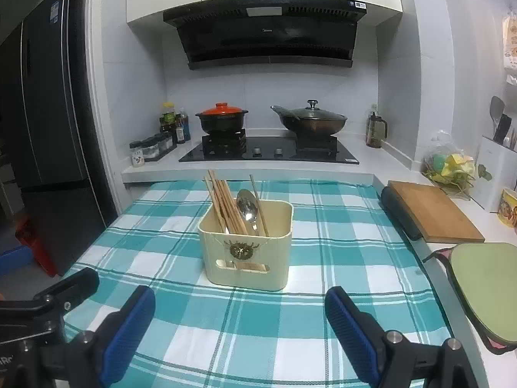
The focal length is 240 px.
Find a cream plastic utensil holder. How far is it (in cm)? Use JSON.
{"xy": [271, 252], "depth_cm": 37.6}
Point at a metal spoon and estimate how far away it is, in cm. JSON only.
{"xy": [246, 200], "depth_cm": 46.2}
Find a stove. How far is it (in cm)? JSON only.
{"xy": [231, 146], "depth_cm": 104.8}
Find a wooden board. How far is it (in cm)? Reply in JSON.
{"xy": [439, 220], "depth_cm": 42.6}
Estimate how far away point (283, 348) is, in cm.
32.1
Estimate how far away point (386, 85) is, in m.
0.899
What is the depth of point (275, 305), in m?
0.395
